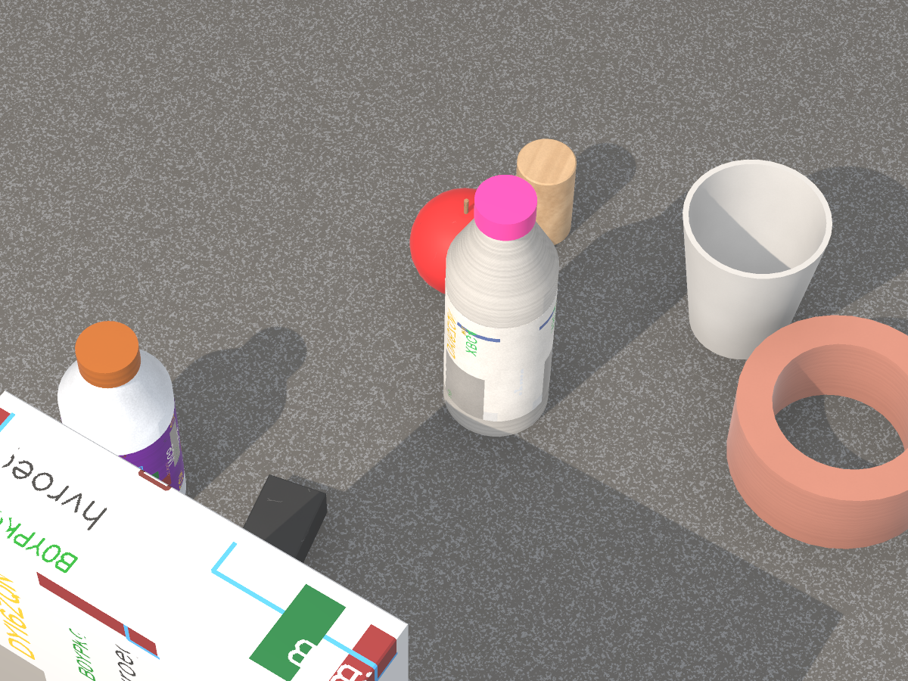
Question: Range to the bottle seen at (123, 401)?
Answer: 1.19 m

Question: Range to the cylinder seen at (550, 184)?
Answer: 1.33 m

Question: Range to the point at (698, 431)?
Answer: 1.31 m

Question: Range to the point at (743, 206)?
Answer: 1.33 m

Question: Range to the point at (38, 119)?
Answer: 1.43 m

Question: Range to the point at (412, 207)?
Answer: 1.40 m

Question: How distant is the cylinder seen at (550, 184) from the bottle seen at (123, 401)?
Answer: 0.28 m

